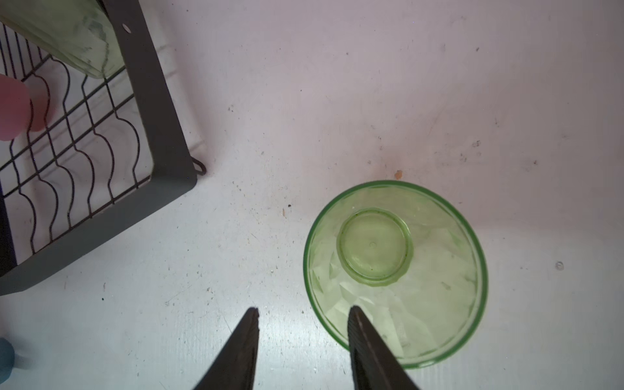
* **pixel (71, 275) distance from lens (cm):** 28.3
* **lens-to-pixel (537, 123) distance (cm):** 16.9
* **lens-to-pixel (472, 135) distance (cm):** 17.9
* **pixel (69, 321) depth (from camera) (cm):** 27.8
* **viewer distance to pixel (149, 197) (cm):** 19.8
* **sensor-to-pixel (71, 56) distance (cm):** 22.4
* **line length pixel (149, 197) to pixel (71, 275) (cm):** 20.6
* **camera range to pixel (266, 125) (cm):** 22.6
